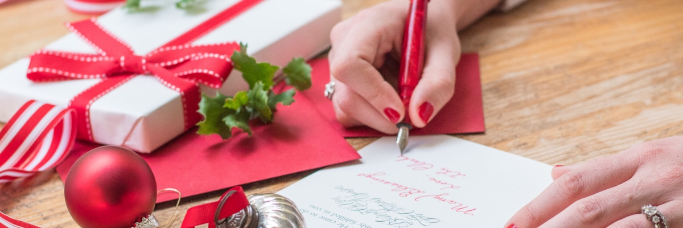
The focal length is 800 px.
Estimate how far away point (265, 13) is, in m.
0.557
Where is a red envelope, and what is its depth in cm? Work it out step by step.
Position in the image: (241, 153)
Edges: (62, 180), (344, 139)
Apparent size = sqrt((344 - 62)^2 + (180 - 139)^2) = 285 px
Actual size: about 16.1 cm
Depth = focal length * actual size / apparent size = 800 * 16.1 / 285 = 45.2 cm
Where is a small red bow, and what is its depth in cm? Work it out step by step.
Position in the image: (131, 63)
Edges: (28, 67), (231, 63)
Apparent size = sqrt((231 - 28)^2 + (67 - 63)^2) = 203 px
Actual size: about 12.4 cm
Depth = focal length * actual size / apparent size = 800 * 12.4 / 203 = 48.9 cm
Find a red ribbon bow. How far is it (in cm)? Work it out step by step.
Position in the image: (129, 64)
Edges: (27, 74), (229, 60)
Apparent size = sqrt((229 - 27)^2 + (74 - 60)^2) = 202 px
Actual size: about 12.4 cm
Depth = focal length * actual size / apparent size = 800 * 12.4 / 202 = 49.1 cm
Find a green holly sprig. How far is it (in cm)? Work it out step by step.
Position in the image: (251, 98)
Edges: (197, 131), (304, 62)
Apparent size = sqrt((304 - 197)^2 + (131 - 62)^2) = 127 px
Actual size: about 7.5 cm
Depth = focal length * actual size / apparent size = 800 * 7.5 / 127 = 47.2 cm
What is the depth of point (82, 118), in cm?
46.1
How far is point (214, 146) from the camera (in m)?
0.465
